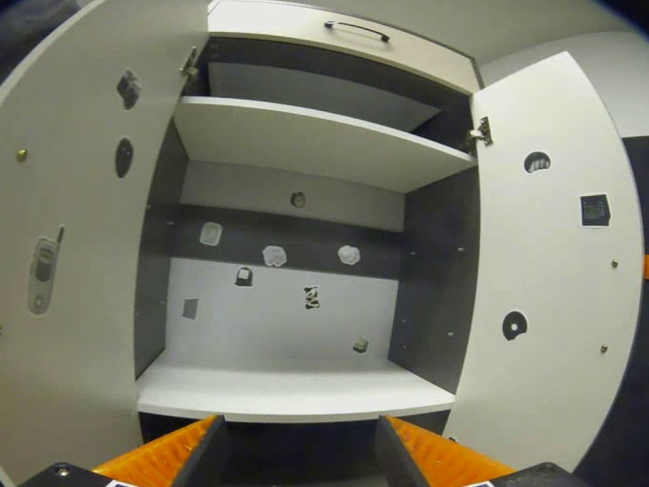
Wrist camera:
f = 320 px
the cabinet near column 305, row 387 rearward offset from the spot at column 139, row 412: 14 cm
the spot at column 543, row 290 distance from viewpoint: 30 cm
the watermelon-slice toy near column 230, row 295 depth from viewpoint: not in this picture
